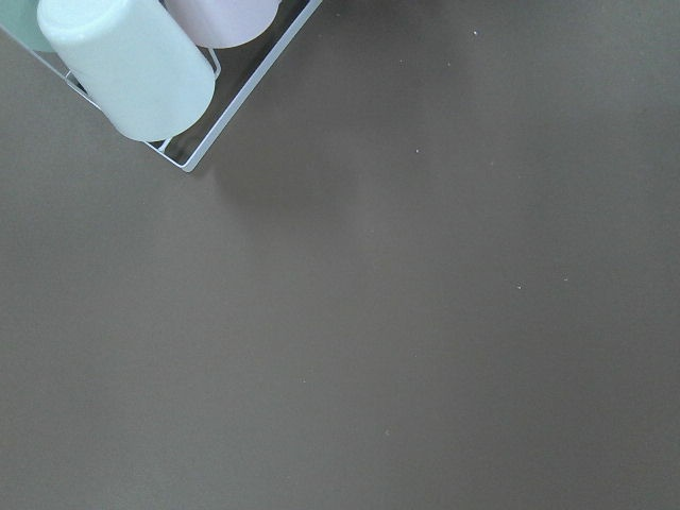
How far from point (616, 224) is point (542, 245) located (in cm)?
6.0

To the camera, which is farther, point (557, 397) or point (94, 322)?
point (94, 322)

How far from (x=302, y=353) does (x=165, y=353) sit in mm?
109

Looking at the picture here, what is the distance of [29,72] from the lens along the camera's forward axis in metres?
0.422

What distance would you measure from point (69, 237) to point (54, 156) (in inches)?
2.78

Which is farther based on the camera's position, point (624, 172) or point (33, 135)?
point (33, 135)

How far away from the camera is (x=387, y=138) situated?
0.399 meters

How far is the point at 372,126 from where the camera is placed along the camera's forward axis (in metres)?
0.401

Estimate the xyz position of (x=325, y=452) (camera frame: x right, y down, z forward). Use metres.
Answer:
(-0.011, 0.147, 0.375)

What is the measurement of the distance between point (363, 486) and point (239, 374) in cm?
12.6

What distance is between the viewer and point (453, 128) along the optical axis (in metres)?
0.397

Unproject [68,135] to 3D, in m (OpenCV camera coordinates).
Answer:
(-0.228, -0.103, 0.414)

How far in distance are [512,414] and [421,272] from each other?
126 millimetres

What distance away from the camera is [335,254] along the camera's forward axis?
1.284 ft

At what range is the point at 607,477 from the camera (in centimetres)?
36.3

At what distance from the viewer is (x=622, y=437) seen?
365 mm

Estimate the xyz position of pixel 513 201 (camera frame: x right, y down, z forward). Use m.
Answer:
(0.136, -0.044, 0.389)

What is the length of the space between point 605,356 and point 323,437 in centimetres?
22.1

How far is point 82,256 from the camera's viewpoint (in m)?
0.402

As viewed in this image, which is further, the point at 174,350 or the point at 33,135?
the point at 33,135

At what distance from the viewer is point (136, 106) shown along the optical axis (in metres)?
0.293
